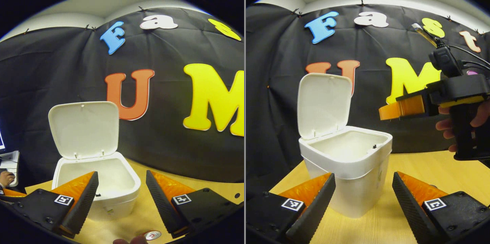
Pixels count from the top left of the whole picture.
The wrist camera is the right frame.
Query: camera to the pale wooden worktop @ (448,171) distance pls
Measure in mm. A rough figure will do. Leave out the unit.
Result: 492
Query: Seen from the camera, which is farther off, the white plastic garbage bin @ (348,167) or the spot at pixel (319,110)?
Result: spot at pixel (319,110)
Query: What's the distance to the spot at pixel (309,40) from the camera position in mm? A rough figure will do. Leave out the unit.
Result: 557
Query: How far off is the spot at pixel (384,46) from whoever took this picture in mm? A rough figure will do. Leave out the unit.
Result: 576
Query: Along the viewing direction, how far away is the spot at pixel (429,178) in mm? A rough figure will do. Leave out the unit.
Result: 459
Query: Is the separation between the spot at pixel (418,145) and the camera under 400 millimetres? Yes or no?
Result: no
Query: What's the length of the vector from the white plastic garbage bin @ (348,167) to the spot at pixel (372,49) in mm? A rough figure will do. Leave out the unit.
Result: 677
